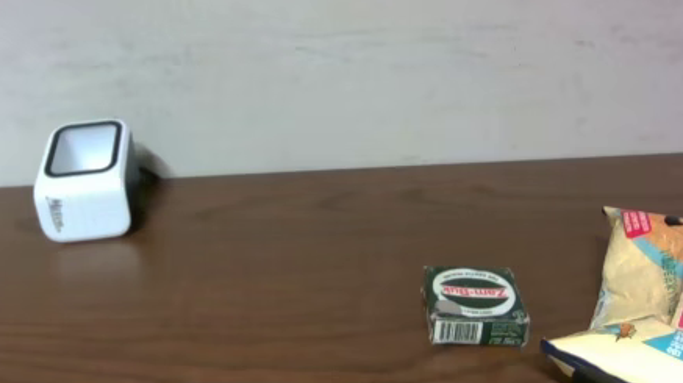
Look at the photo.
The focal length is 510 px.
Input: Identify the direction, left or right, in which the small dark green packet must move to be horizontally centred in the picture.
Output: Left.
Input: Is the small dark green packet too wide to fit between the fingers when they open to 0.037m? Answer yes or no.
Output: Yes.
